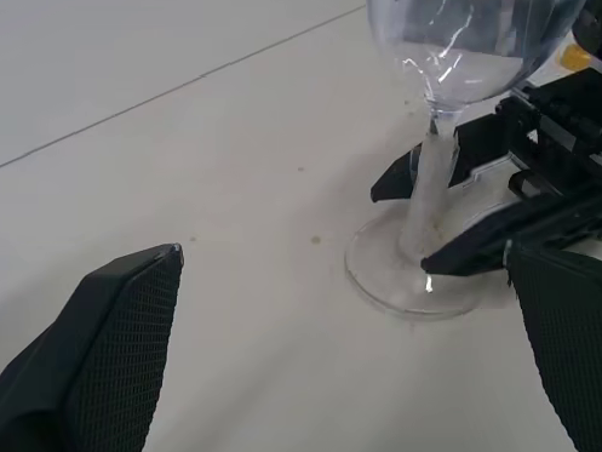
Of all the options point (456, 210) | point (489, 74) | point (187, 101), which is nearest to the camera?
point (489, 74)

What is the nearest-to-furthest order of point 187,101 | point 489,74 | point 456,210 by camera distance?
1. point 489,74
2. point 456,210
3. point 187,101

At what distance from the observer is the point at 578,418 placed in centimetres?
7.7

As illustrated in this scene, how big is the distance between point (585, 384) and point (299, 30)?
1.396 ft

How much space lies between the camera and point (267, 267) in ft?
0.75

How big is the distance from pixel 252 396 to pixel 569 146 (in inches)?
6.74

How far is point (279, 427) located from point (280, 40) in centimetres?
35.1

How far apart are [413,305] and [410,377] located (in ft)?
0.11

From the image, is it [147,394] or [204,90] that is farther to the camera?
[204,90]

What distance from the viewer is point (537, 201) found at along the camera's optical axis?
201 mm

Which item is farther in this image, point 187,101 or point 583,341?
point 187,101

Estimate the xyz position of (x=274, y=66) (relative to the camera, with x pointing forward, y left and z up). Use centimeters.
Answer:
(38.6, 2.2, 13.1)

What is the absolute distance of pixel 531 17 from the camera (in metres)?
0.14

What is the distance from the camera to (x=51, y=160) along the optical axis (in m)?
0.30

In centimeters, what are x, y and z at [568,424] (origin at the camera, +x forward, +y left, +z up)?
(7.9, -4.5, -3.3)

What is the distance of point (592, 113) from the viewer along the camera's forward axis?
0.660 ft

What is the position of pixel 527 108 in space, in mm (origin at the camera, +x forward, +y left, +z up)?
(224, -108, 56)

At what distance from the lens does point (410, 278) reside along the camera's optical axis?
8.62 inches

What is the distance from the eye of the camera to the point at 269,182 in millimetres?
274

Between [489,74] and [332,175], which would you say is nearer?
[489,74]

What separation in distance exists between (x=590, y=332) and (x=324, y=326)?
0.447 ft

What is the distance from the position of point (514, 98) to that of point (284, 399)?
17.6 centimetres

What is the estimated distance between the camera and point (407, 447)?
16.3 centimetres
